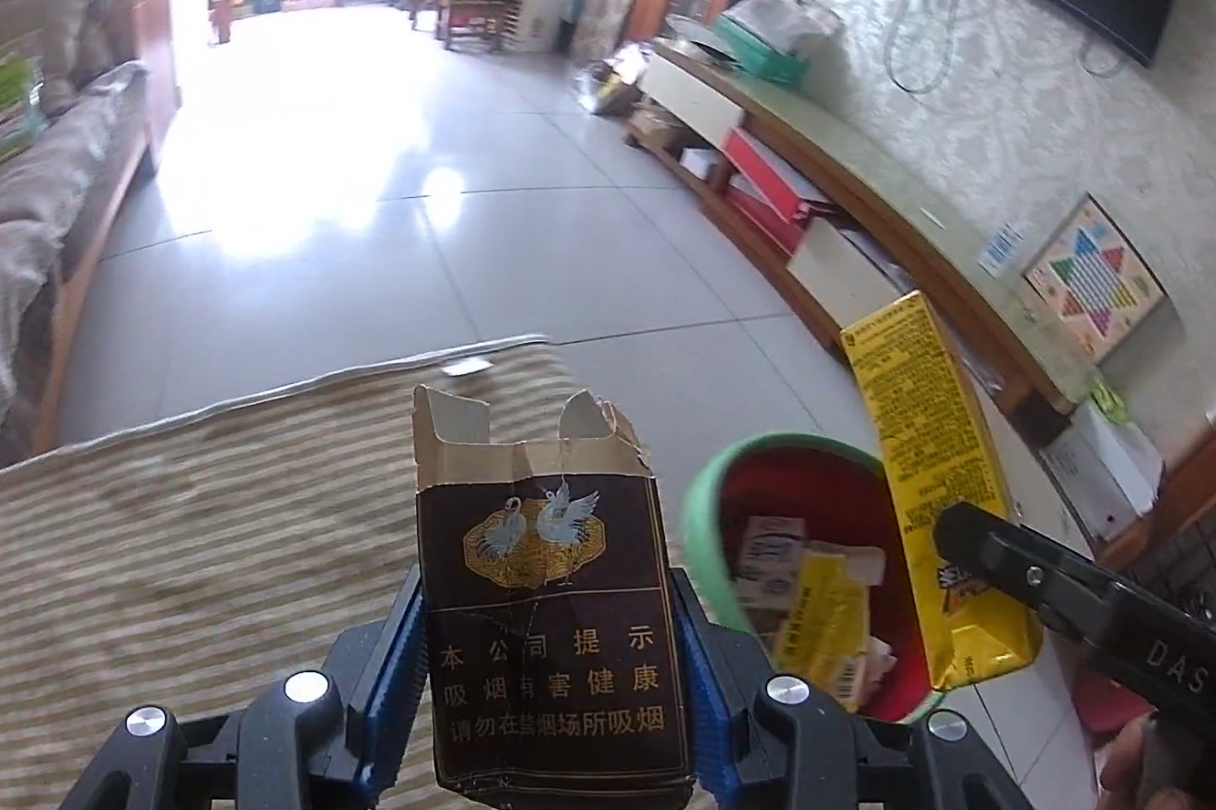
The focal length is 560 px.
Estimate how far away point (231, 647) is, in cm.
22.0
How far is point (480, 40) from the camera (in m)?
2.29
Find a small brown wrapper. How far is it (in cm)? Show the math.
Position in the image: (545, 569)
Edges: (427, 615), (669, 596)
Apparent span = √((669 - 427)² + (615 - 596)²) = 243 px
Actual span ≈ 4.5 cm
Distance = focal length · actual span / apparent span = 560 · 4.5 / 243 = 10.4 cm
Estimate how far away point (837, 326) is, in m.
1.14
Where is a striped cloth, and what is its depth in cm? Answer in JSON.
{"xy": [175, 565], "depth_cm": 23.5}
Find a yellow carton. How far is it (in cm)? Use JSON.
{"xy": [925, 412], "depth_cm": 15.3}
